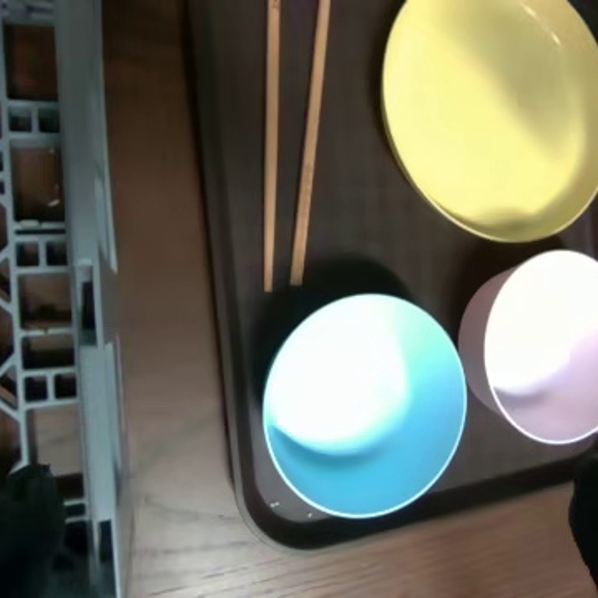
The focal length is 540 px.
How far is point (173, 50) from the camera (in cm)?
30.4
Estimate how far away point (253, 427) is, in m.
0.311
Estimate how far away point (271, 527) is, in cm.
31.5
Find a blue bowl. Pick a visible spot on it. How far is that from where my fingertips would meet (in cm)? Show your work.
Where the fingertips would meet: pixel (301, 491), depth ≈ 9.5 cm
Blue bowl: pixel (366, 404), depth ≈ 33.4 cm
Forward = object depth − fingertip depth = 33.4 − 9.5 = 23.9 cm
Right of the fingertips ≈ 3.8 cm
Down from the fingertips ≈ 3.0 cm
Total distance = √(forward² + right² + down²) = √(23.9² + 3.8² + 3.0²) = 24.4 cm
